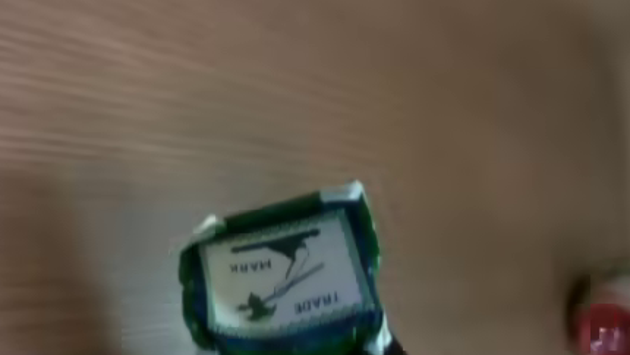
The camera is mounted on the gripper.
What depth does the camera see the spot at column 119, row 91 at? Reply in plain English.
Estimated at 12.5 centimeters.
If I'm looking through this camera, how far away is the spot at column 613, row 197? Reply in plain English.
Estimated at 49.5 centimeters.
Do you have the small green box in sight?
Yep.
